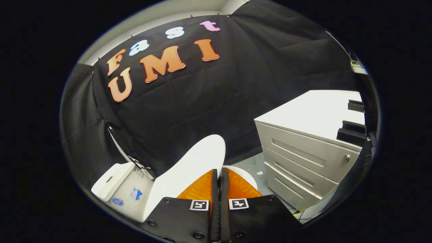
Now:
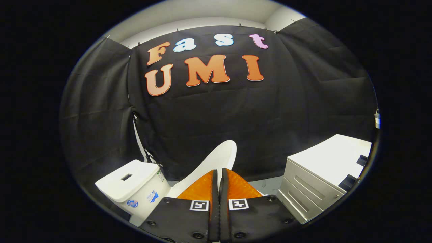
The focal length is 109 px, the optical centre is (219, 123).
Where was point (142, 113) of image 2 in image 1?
[115, 122]
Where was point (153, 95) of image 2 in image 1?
[118, 101]
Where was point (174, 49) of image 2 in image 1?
[130, 53]
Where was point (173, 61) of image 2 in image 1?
[130, 64]
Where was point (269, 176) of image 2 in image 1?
[256, 152]
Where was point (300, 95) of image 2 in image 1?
[263, 64]
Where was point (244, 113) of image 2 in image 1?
[206, 93]
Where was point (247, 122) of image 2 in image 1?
[213, 101]
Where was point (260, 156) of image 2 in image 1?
[239, 133]
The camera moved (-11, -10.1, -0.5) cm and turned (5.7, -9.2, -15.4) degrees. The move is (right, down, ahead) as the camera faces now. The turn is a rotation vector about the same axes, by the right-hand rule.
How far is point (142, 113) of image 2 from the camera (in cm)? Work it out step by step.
Same point in image 1: (115, 122)
Lens distortion: too large to triangulate
Estimated depth ≈ 93.0 cm
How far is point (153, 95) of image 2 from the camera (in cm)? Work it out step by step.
Same point in image 1: (118, 101)
Lens distortion: too large to triangulate
Estimated depth ≈ 88.1 cm
